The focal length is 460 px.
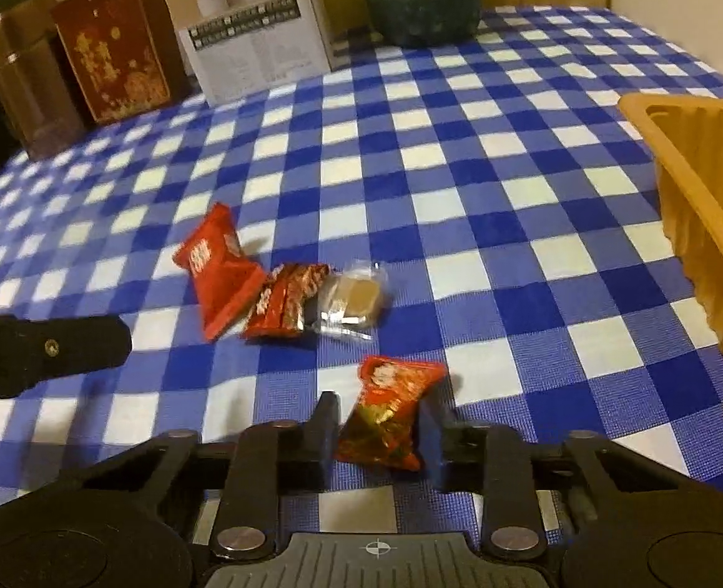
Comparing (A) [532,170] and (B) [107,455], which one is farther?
(A) [532,170]

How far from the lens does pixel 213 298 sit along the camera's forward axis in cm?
22.4

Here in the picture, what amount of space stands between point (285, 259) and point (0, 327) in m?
0.164

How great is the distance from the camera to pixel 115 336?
0.482 feet

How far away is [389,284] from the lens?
224mm

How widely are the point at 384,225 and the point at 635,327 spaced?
0.463ft

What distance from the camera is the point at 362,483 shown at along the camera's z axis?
15.9 centimetres

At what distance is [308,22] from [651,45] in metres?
0.367

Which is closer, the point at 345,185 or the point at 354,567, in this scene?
the point at 354,567

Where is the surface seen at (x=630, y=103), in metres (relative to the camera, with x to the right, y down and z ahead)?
(0.128, -0.091, 0.184)

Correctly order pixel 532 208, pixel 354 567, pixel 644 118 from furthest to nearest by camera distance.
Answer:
1. pixel 532 208
2. pixel 644 118
3. pixel 354 567

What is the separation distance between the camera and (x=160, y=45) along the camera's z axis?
418 millimetres

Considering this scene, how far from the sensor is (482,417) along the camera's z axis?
16.8cm

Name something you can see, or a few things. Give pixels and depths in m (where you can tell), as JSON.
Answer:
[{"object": "red-and-gold sweet packet", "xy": [391, 412], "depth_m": 0.149}, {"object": "tray", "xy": [691, 209]}]

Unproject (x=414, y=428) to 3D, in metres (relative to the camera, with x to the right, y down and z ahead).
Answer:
(0.017, 0.045, 0.151)

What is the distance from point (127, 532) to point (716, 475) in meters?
0.183

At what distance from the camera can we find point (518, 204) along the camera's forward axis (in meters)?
0.246

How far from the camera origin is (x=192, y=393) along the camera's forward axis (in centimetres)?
20.3
